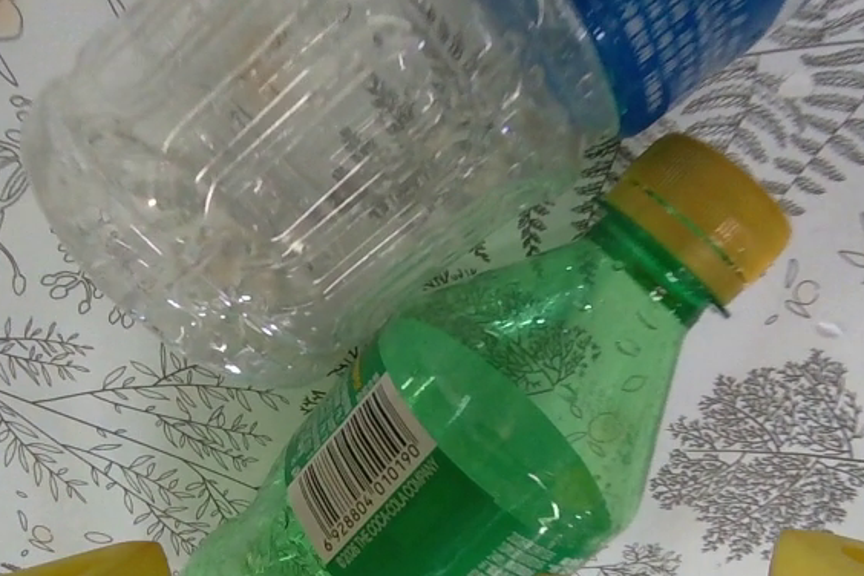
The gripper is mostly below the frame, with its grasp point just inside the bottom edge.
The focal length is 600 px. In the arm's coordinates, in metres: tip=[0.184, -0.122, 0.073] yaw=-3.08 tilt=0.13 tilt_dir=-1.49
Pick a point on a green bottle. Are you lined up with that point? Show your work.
Green bottle: pixel (449, 515)
Going straight down, the gripper lands at: (465, 555)
Gap right in the picture ≈ -0.003 m
Gap up in the picture ≈ 0.007 m
Picture right, in the arm's axes = (cos(yaw), sin(yaw)) = (cos(-3.08), sin(-3.08)) = (-0.998, -0.062)
Picture up, in the arm's axes = (-sin(yaw), cos(yaw)) = (0.062, -0.998)
Move = gap right × picture right + gap up × picture up = -0.003 × (-0.998, -0.062) + 0.007 × (0.062, -0.998) = (0.003, -0.007) m
New position = tip + move = (0.184, -0.122) + (0.003, -0.007) = (0.187, -0.129) m
Length of the move = √(0.003² + (-0.007)²) = 0.008 m
Lined up (within 0.02 m)? 0.008 < 0.02, so yes
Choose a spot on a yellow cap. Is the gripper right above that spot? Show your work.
Yellow cap: pixel (705, 209)
Going straight down, the gripper lands at: (465, 555)
Gap right in the picture ≈ 0.038 m
Gap up in the picture ≈ 0.053 m
Picture right, in the arm's axes = (cos(yaw), sin(yaw)) = (cos(-3.08), sin(-3.08)) = (-0.998, -0.062)
Picture up, in the arm's axes = (-sin(yaw), cos(yaw)) = (0.062, -0.998)
Move = gap right × picture right + gap up × picture up = 0.038 × (-0.998, -0.062) + 0.053 × (0.062, -0.998) = (-0.035, -0.055) m
New position = tip + move = (0.184, -0.122) + (-0.035, -0.055) = (0.149, -0.177) m
Length of the move = √((-0.035)² + (-0.055)²) = 0.065 m
Lined up (within 0.02 m)? 0.065 ≥ 0.02, so no
